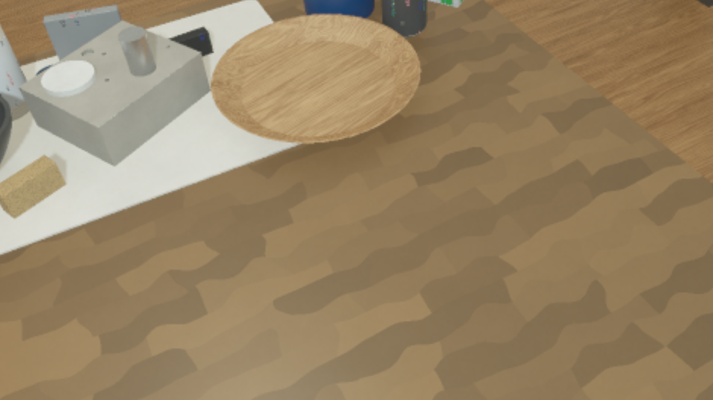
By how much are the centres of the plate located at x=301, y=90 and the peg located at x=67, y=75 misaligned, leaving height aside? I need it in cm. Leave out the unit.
24.8

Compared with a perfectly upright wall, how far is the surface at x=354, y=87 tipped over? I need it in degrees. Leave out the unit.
90

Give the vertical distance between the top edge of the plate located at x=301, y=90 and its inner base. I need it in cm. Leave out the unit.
1.8

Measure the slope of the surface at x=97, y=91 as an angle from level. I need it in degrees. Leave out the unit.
1

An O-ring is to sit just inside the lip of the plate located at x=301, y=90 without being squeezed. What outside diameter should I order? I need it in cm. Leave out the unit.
22.0

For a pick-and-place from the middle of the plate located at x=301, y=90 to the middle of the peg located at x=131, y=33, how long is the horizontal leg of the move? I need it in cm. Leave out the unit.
17.6

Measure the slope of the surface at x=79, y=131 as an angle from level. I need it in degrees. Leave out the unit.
90

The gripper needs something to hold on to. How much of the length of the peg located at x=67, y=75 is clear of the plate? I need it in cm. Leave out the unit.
0.6

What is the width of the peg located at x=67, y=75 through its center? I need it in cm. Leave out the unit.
5.2

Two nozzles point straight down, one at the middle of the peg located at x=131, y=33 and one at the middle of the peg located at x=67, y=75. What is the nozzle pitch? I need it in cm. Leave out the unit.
7.3

